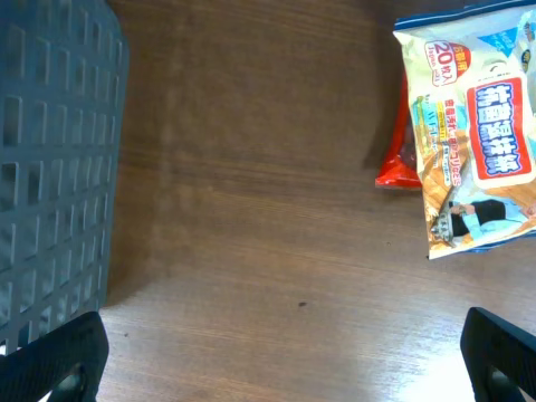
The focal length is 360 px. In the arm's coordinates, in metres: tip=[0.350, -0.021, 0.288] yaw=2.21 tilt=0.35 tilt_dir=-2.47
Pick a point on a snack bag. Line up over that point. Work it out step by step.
Snack bag: pixel (493, 201)
Spot straight below the gripper: (289, 203)
Offset right in the image ≈ 0.174 m
Offset up in the image ≈ 0.011 m
Image right, in the arm's axes = (cos(yaw), sin(yaw)) = (cos(2.21), sin(2.21)) = (-0.597, 0.803)
Image up, in the arm's axes = (-sin(yaw), cos(yaw)) = (-0.803, -0.597)
Move = offset right × image right + offset up × image up = 0.174 × (-0.597, 0.803) + 0.011 × (-0.803, -0.597) = (-0.113, 0.133) m
Goal = tip + move = (0.350, -0.021) + (-0.113, 0.133) = (0.237, 0.112) m
Length of the move = √((-0.113)² + 0.133²) = 0.175 m
Lined up to begin with (within 0.02 m)? 0.175 ≥ 0.02, so no
